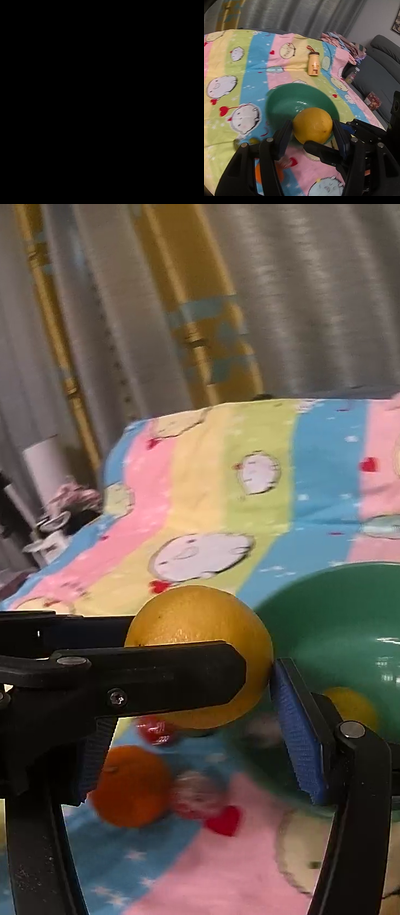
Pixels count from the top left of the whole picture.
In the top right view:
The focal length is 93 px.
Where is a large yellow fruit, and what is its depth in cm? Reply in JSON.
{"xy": [312, 125], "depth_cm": 9.8}
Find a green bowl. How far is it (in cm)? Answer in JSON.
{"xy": [283, 99], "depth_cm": 29.2}
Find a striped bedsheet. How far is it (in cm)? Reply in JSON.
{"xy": [237, 63], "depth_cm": 32.1}
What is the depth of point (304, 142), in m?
0.102
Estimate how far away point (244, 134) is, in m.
0.185
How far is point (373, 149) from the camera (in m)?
0.064
